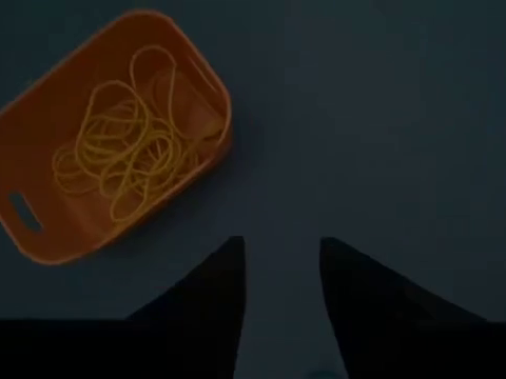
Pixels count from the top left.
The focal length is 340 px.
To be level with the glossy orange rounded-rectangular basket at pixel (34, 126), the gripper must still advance 133 millimeters.
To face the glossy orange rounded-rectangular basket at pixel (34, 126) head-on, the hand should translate 160 millimeters to the left and 17 millimeters up.
